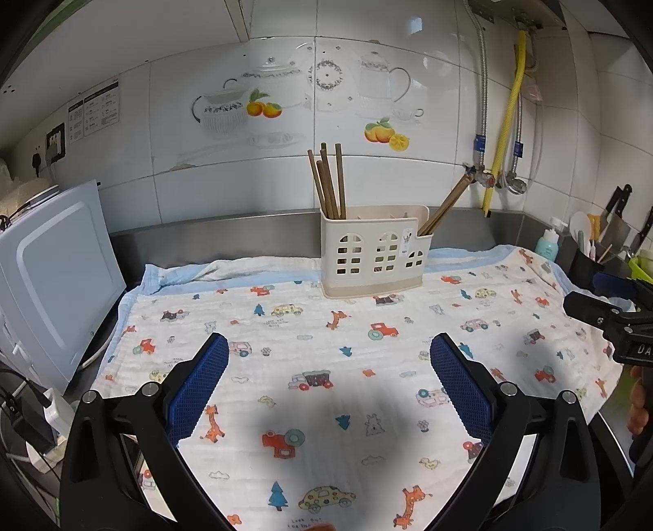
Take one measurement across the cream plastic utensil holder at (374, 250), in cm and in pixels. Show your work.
True size: about 15.6 cm
Opposite edges: (375, 205), (377, 294)
Apparent size = sqrt((377 - 375)^2 + (294 - 205)^2) = 89 px
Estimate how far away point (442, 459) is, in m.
0.181
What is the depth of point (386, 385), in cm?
27.7
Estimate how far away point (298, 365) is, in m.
0.304
